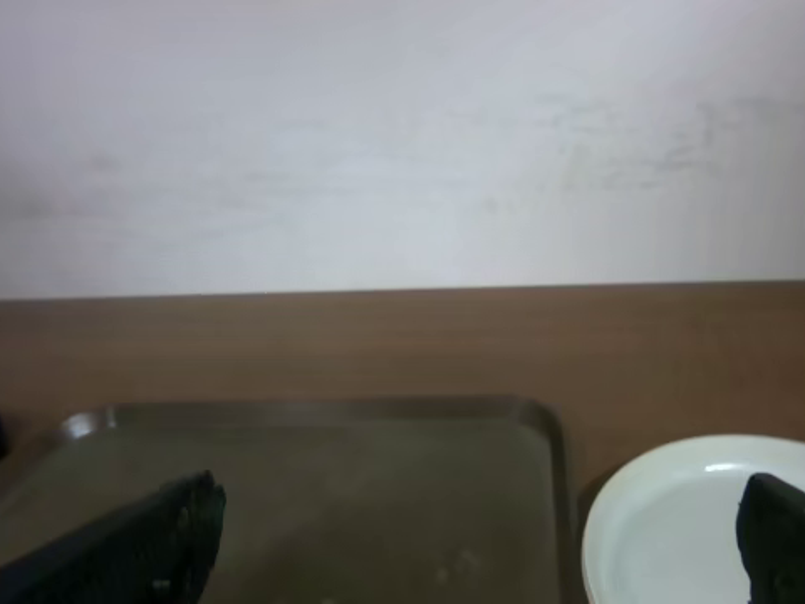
Along the approach axis, how far is the plate near x=658, y=542 ahead of the jaws? (in cm) Answer in JSON.
Answer:
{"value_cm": 14.6}
left/right + up/down from the gripper axis to the plate near x=658, y=542
(in cm) Answer in JSON. Count right and up as positive.
Answer:
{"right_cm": 10.0, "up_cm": -17.6}
